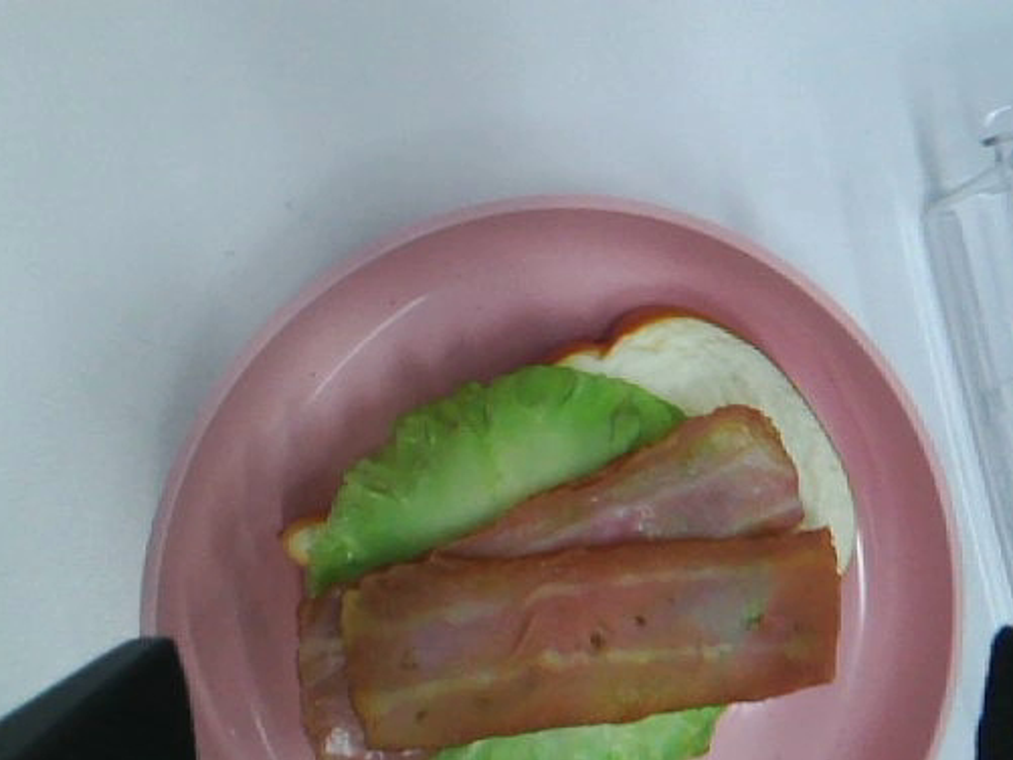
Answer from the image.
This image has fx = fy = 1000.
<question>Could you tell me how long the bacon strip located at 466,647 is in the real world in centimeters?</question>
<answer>approx. 12.6 centimeters</answer>
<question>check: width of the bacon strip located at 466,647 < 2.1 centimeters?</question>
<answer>no</answer>
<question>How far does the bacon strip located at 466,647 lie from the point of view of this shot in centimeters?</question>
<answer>approx. 23.6 centimeters</answer>
